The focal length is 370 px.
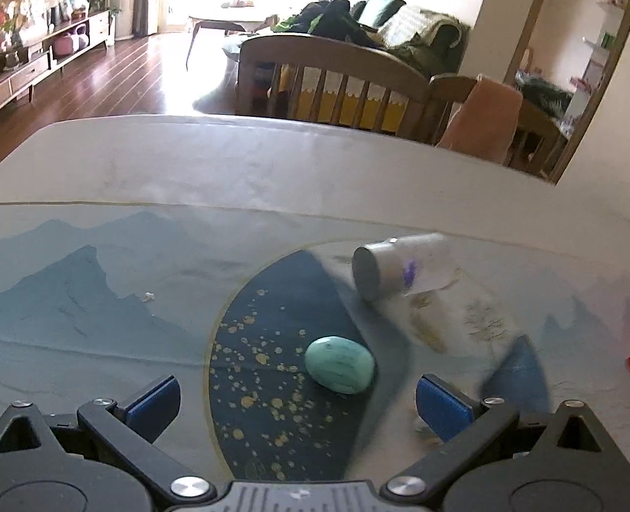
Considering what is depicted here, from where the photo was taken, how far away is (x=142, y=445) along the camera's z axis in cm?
6.8

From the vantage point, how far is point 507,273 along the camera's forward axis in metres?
0.317

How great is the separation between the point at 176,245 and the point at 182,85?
2.726 meters

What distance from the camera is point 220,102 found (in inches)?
89.14

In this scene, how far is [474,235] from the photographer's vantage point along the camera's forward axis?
1.139 feet

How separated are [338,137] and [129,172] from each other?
242mm

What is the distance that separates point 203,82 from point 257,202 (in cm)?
275.2

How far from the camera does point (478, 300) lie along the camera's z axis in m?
0.281

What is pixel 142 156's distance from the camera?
338 millimetres

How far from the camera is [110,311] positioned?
0.686 ft

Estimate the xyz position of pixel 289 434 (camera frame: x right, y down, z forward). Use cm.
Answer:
(-1.3, 9.4, 18.0)

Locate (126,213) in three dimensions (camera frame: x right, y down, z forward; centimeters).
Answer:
(-15.4, -3.7, 27.6)

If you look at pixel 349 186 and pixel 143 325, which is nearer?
pixel 143 325

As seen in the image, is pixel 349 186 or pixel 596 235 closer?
pixel 349 186

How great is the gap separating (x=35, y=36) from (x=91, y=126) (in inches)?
117.47

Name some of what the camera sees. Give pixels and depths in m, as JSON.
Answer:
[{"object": "teal egg-shaped stone", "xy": [340, 364], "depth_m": 0.194}, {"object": "table", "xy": [204, 159], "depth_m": 0.350}]

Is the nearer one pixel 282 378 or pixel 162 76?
pixel 282 378

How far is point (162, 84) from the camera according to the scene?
248.1cm
